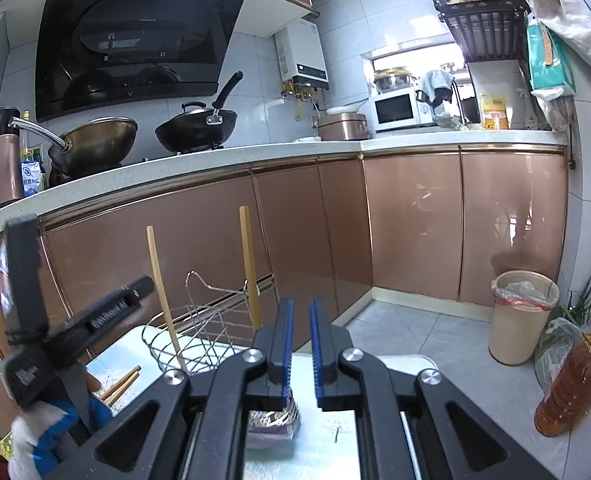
camera depth of the surface at (x=468, y=55) - 83.0 cm.
pixel of the white counter - (x=263, y=152)
greater camera distance (the surface at (x=233, y=56), the surface at (x=323, y=208)) - The surface at (x=233, y=56).
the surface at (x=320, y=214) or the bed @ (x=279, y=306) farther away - Bed not visible.
